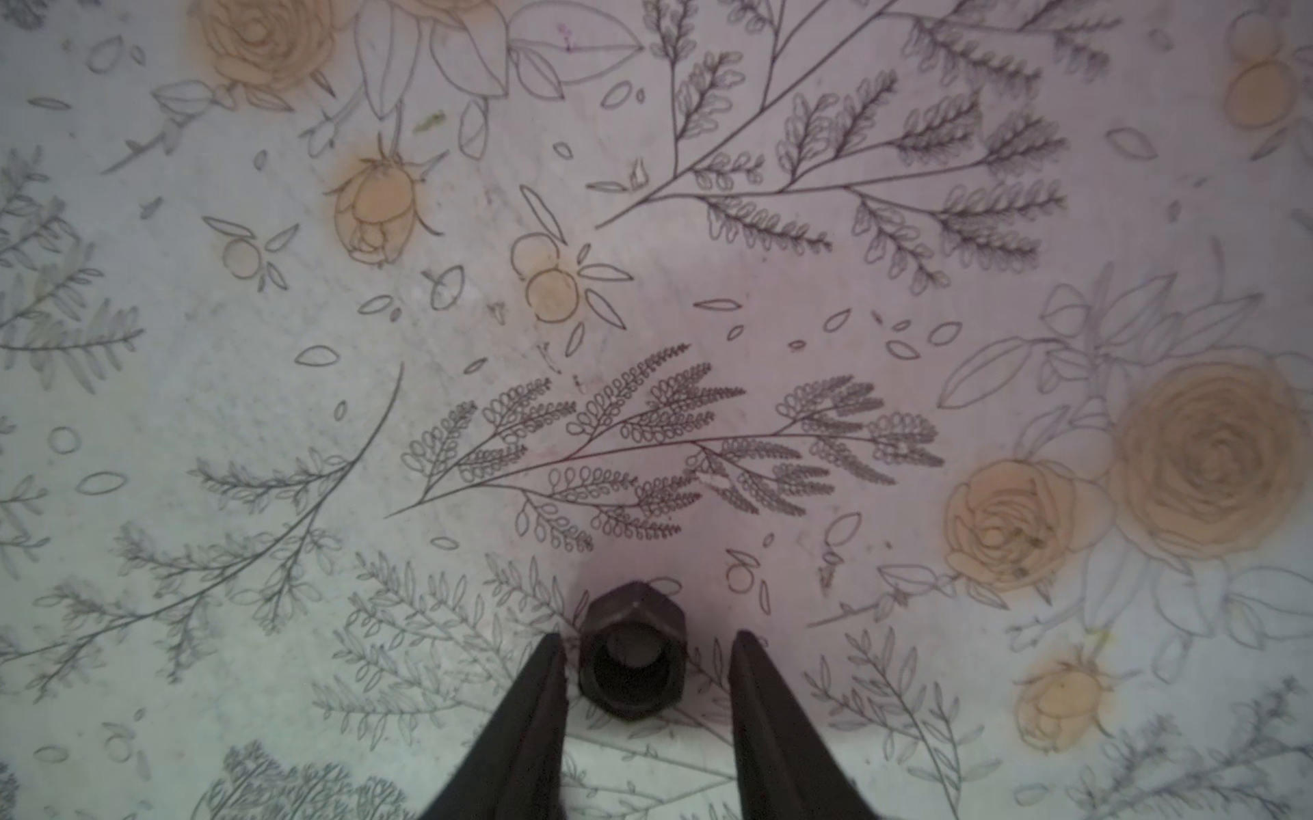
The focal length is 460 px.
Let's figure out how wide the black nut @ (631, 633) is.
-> 2.0 centimetres
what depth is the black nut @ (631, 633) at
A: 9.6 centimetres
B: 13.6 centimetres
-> A
